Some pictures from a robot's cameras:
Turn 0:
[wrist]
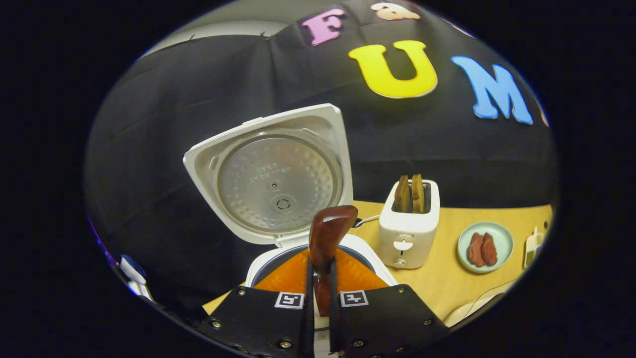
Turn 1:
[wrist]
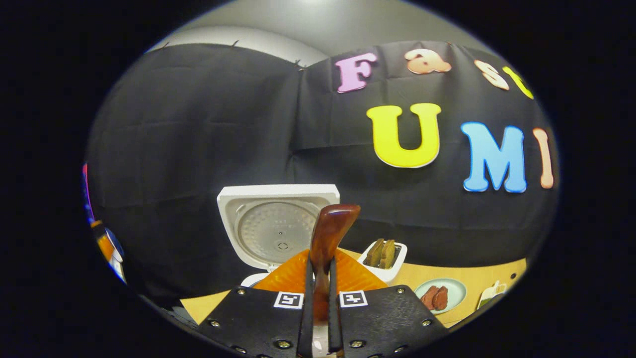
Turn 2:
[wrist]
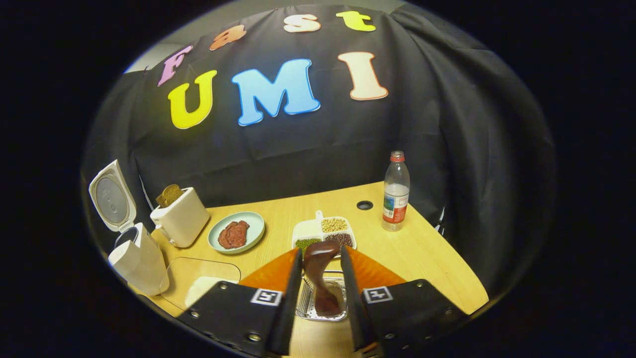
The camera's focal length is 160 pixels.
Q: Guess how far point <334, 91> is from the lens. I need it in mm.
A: 537
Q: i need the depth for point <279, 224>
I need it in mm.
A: 478
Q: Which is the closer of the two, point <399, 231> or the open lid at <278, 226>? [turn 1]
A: open lid at <278, 226>
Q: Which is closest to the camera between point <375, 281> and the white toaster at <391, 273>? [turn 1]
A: point <375, 281>
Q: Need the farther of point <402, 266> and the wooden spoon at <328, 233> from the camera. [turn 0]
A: point <402, 266>
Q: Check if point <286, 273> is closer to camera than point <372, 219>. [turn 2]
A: yes
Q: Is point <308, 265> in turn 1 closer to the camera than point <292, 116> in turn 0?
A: yes
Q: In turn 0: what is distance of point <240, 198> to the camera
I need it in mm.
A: 206
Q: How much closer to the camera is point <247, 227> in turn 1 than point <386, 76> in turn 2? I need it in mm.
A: 234
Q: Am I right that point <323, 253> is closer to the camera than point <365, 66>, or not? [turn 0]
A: yes
